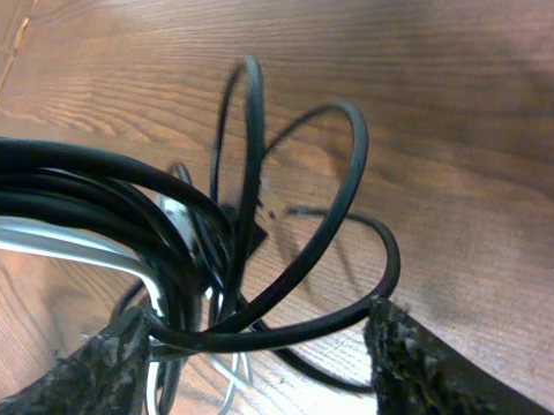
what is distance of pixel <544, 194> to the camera about 7.9 inches
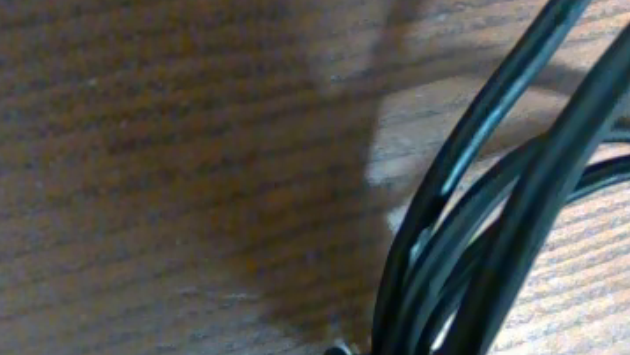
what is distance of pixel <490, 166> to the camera about 3.7 inches
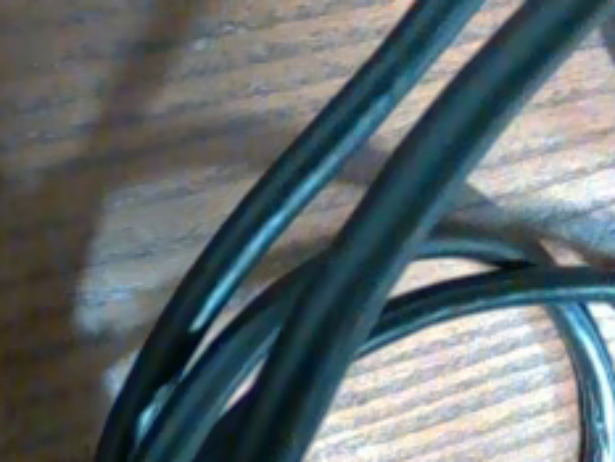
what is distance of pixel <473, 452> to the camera about 5.0 inches
